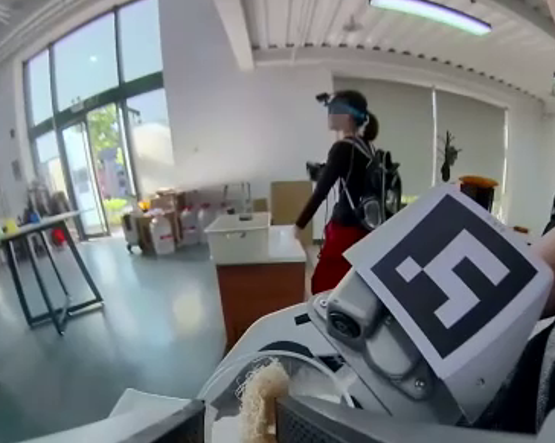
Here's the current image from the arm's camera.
The spot at (66, 175) vs the spot at (305, 259): how much deeper into the scene is the first?
Options: 2.560 metres | 1.697 metres | 0.745 metres | 1.125 metres
2.560 metres
distance from the spot at (80, 420) to the spot at (401, 137)?
Options: 10.320 metres | 4.723 metres | 49.278 metres | 22.551 metres
4.723 metres
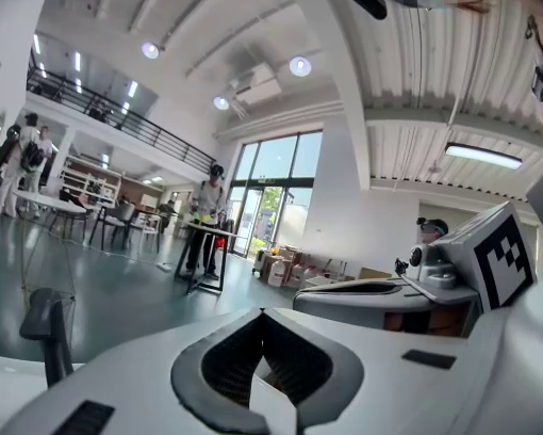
The spot at (234, 116) vs the spot at (390, 236): how much deeper into the scene is the first?
Options: 3.331 metres | 6.927 metres
3.331 metres
distance from the spot at (384, 152) to the spot at (407, 245)?
Options: 4.174 metres | 1.206 metres | 2.760 metres | 1.825 metres
1.825 metres
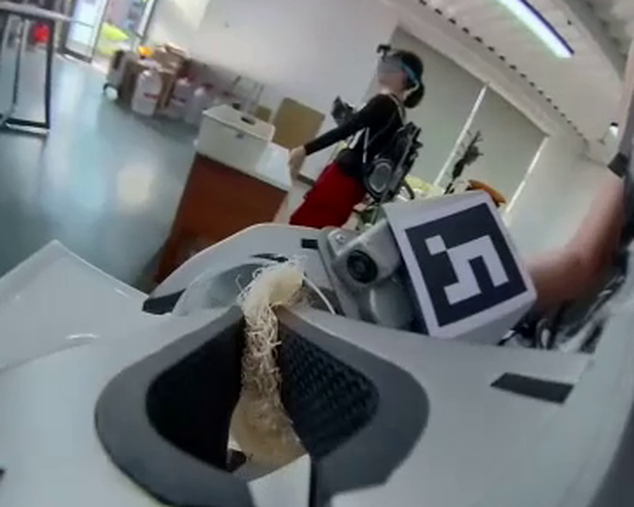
distance from the spot at (254, 97) to the spot at (192, 16)?
Options: 1.668 metres | 3.374 metres
1.668 metres
